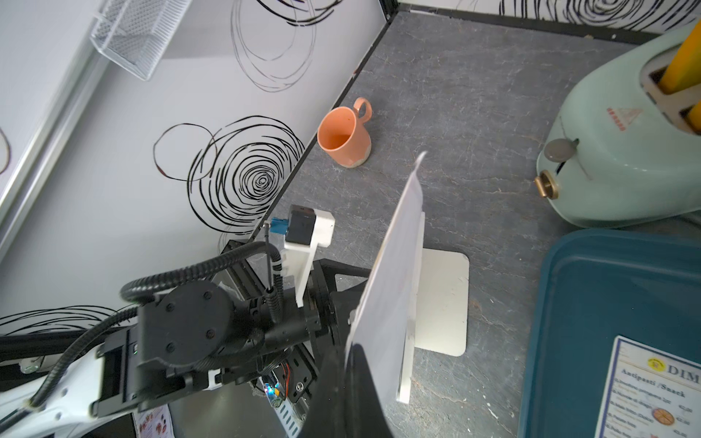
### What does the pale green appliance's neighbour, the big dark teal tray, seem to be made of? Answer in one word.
Plastic

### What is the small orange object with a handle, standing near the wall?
A mug

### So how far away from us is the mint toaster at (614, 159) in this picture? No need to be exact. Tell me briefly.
Maybe 22 centimeters.

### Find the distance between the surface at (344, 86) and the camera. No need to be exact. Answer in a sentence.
I'd estimate 68 centimeters.

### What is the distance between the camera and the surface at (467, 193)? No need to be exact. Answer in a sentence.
Its depth is about 42 centimeters.

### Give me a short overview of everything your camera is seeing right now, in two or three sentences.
I'm looking at a dark grey countertop with an orange mug, a pale green toaster with yellow items in its slots, and a teal tray holding a printed card. The wall is white with black and grey scribbled circles on it. A black and white robot arm reaches in, and a thin white panel is seen nearly edge-on in the foreground.

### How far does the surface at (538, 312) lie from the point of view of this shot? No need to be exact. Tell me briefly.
About 29 centimeters.

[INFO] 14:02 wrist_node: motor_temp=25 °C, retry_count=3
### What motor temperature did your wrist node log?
25 °C

